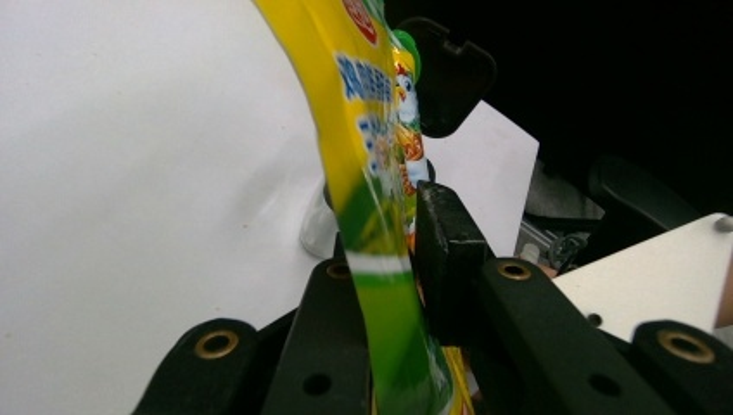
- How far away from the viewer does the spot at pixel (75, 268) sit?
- 22.9 centimetres
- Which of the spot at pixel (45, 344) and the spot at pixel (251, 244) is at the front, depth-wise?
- The spot at pixel (45, 344)
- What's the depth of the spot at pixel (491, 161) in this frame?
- 45.1 centimetres
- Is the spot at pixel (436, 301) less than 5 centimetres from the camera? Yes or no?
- No
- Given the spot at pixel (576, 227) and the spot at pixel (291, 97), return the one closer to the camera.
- The spot at pixel (291, 97)
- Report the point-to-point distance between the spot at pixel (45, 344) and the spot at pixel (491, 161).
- 43.0 centimetres
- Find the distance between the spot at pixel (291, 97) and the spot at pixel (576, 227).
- 131.0 centimetres
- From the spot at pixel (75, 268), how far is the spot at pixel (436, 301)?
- 24.5 centimetres
